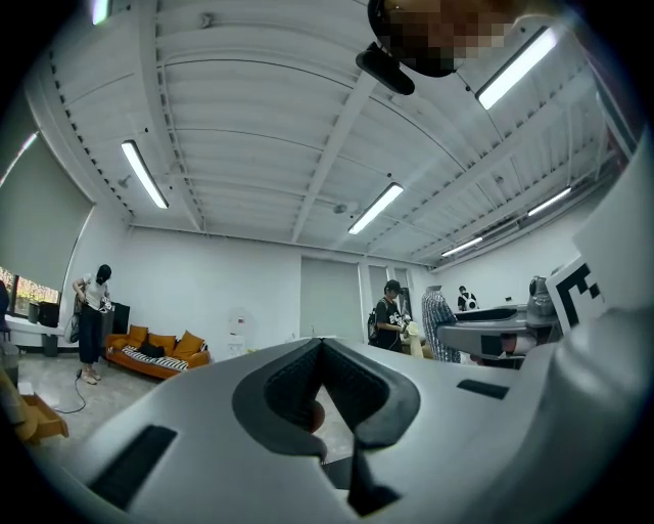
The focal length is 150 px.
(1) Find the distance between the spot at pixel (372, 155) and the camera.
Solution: About 153.6 centimeters
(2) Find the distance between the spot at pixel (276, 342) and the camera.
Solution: About 251.4 centimeters
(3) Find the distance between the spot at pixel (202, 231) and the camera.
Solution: About 249.0 centimeters
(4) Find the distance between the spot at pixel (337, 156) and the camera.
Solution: About 156.6 centimeters
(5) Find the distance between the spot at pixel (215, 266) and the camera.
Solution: About 255.7 centimeters
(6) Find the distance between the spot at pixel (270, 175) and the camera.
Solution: About 178.2 centimeters
